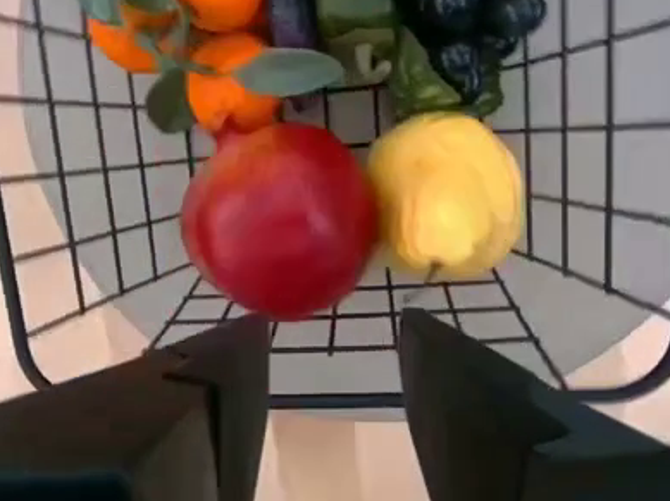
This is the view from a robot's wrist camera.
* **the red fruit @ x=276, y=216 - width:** 7.2cm
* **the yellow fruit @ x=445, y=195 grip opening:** 5.0cm
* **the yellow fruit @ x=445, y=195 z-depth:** 19.6cm
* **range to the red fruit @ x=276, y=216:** 19.8cm
